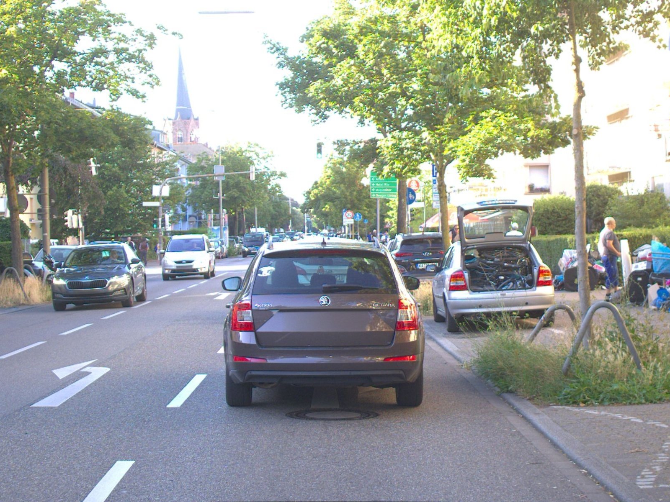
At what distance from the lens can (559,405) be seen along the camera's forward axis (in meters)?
12.7

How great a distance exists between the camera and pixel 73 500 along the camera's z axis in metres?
8.30

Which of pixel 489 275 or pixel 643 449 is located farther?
pixel 489 275

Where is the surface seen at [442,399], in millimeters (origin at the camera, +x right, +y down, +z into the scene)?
(1007, 1378, 13402)

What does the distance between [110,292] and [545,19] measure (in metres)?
19.6

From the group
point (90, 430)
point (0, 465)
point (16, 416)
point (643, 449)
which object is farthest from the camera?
point (16, 416)

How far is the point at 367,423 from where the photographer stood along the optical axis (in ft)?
38.7

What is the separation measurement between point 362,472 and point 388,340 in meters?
2.22

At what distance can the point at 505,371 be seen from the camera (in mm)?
14022

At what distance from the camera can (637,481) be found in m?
8.91

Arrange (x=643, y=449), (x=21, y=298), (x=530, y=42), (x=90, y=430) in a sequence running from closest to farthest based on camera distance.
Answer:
(x=643, y=449) < (x=90, y=430) < (x=530, y=42) < (x=21, y=298)

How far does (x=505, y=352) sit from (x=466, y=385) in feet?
2.30

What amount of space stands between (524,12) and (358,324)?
12.8 feet

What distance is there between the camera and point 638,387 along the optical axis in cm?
1298

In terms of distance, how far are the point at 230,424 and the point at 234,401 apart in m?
0.59

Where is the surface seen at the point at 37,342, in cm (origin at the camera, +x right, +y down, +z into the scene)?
(-451, 138, 2173)

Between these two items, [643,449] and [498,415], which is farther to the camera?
[498,415]

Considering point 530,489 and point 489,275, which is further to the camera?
point 489,275

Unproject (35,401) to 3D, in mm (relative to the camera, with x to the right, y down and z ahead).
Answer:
(-2780, 1393, 13309)

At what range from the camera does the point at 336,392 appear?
37.9ft

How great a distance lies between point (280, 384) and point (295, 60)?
3561 centimetres

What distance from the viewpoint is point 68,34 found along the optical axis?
34290mm

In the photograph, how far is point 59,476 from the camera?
916cm
